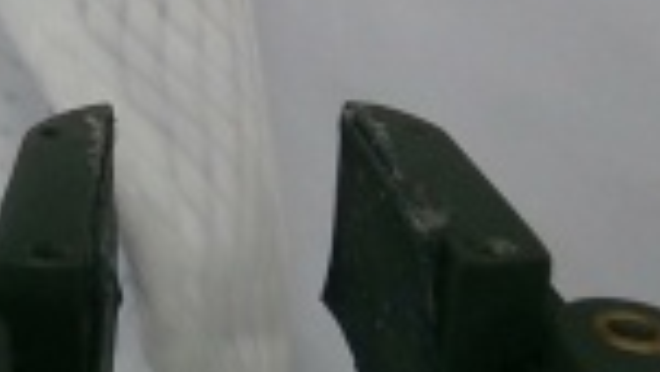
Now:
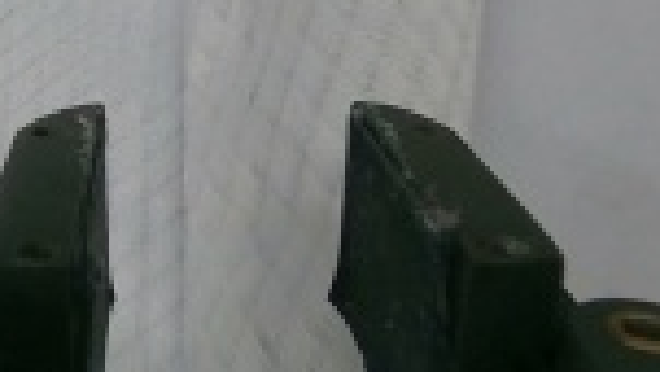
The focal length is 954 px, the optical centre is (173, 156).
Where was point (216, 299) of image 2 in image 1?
hidden
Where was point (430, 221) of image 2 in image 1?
on the gripper
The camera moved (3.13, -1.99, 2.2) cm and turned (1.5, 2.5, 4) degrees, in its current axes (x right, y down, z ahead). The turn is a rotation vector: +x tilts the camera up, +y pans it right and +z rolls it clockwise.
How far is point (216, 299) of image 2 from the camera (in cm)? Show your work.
Match in image 1: hidden, so can't triangulate
Estimated depth ≈ 13.7 cm
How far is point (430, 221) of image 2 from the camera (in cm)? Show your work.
Match in image 1: it moves with the camera, so can't triangulate
Estimated depth ≈ 7.9 cm
